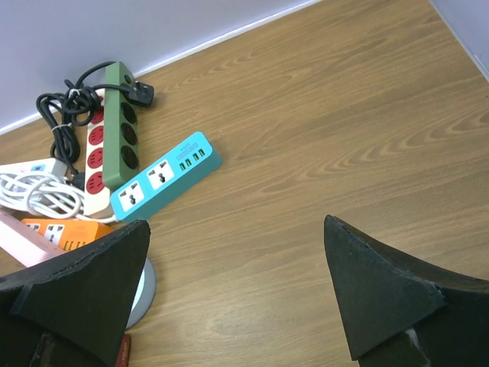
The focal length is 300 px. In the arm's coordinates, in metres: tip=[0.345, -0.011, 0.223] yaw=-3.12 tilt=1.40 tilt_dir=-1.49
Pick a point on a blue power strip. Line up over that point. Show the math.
Blue power strip: pixel (192, 160)
Where the gripper would land: (305, 292)
Offset right in the picture ≈ -0.122 m
Offset up in the picture ≈ 0.166 m
Picture right, in the arm's axes = (cos(yaw), sin(yaw)) = (cos(-3.12), sin(-3.12)) = (-1.000, -0.022)
Picture up, in the arm's axes = (-sin(yaw), cos(yaw)) = (0.022, -1.000)
Move = offset right * picture right + offset up * picture up = -0.122 * (-1.000, -0.022) + 0.166 * (0.022, -1.000) = (0.126, -0.163) m
New position = tip + move = (0.345, -0.011) + (0.126, -0.163) = (0.471, -0.174) m
Distance to move = sqrt(0.126^2 + (-0.163)^2) = 0.206 m
Lined up already (within 0.02 m)? 0.206 >= 0.02, so no
